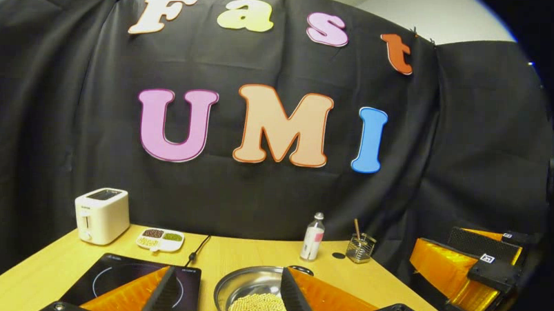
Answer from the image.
**Question:** What's the distance to the spot at pixel 302,105 from the camera position? Answer in cm. Round it.
**Answer:** I'd say 79 cm.

**Question:** What's the distance from my viewpoint to the spot at pixel 108,238? Answer in cm. Round it.
**Answer:** Depth: 50 cm.

**Question:** Give me the direct distance from the spot at pixel 270,56 to the spot at pixel 108,238. Answer in cm. Round it.
**Answer:** About 93 cm, straight-line.

**Question:** How far would I have to move to get from the spot at pixel 302,105 to the spot at pixel 142,54 in a straight line? Answer in cm. Round it.
**Answer:** Best guess: 69 cm.

